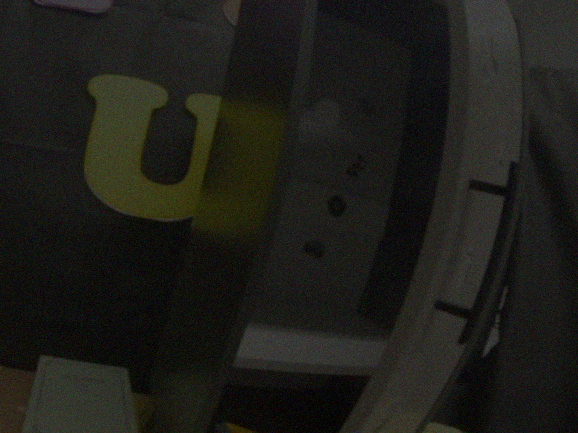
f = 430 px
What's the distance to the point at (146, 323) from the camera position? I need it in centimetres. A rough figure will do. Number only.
86
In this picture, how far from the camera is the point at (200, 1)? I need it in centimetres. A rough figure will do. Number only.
89
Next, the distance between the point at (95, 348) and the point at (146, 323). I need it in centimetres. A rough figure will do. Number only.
14
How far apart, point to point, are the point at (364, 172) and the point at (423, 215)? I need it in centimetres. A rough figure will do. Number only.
16
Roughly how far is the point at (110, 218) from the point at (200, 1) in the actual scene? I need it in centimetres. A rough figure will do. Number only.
64
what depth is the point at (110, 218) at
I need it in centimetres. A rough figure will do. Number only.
80
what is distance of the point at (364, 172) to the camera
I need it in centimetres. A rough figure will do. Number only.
83
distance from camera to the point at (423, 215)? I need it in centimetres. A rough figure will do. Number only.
76
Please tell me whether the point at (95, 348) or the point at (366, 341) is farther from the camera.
point at (95, 348)
